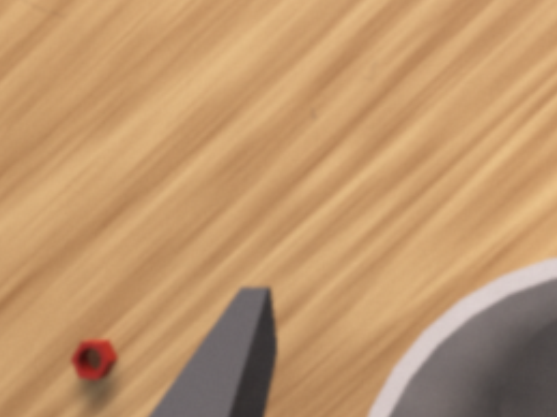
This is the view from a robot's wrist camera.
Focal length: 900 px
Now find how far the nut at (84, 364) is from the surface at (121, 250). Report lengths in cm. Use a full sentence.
As the crow flies, the surface at (121, 250) to the nut at (84, 364) is 3.2 centimetres.
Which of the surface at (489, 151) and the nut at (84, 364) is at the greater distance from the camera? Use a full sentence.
In terms of distance to the camera, between the surface at (489, 151) and the nut at (84, 364) the larger belongs to the nut at (84, 364).
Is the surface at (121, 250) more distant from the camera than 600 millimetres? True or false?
False
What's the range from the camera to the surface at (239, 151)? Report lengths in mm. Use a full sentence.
In camera coordinates, the surface at (239, 151) has a depth of 246 millimetres.
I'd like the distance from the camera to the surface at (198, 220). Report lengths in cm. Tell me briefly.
The surface at (198, 220) is at a depth of 25.0 centimetres.
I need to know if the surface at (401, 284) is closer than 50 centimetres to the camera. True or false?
True
